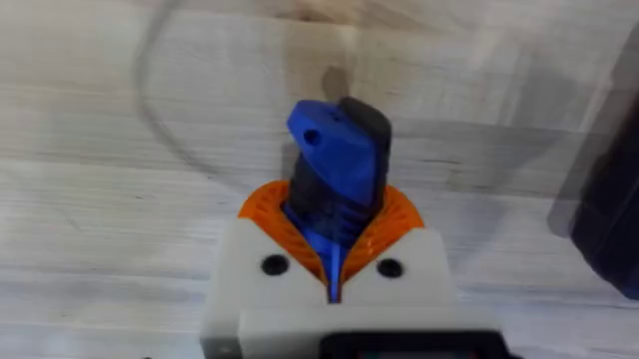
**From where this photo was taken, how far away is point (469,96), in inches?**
8.4 in

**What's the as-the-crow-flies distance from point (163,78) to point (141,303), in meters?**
0.177 m

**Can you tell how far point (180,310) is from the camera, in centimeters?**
28.3 cm

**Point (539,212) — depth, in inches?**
9.8 in

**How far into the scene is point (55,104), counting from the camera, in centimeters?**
21.0 cm

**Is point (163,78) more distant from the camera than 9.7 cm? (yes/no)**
yes

